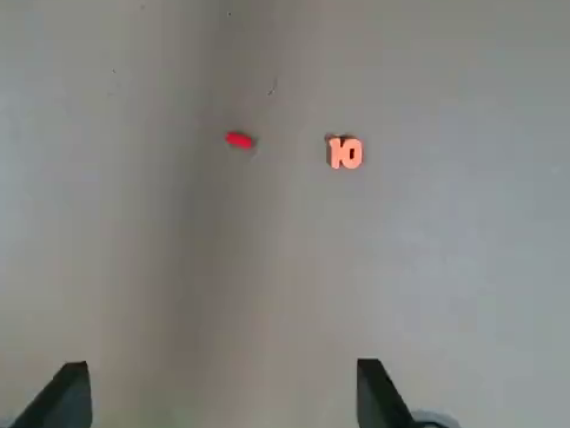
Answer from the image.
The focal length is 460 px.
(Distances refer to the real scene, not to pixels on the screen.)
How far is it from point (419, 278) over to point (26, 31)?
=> 58.9 cm
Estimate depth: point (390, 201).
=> 59.6 cm
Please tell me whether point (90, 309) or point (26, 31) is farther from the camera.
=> Point (90, 309)
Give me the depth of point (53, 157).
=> 56.1 cm
